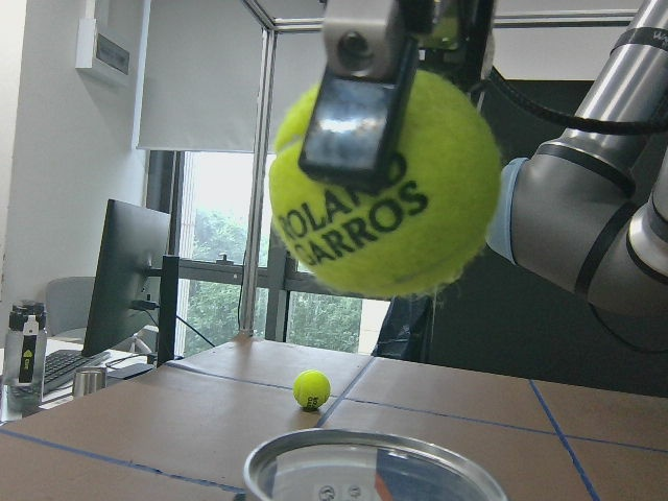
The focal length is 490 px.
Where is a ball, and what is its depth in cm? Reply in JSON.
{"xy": [311, 388], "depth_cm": 85.3}
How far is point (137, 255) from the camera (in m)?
1.16
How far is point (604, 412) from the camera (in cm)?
100.1
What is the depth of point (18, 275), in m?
2.13
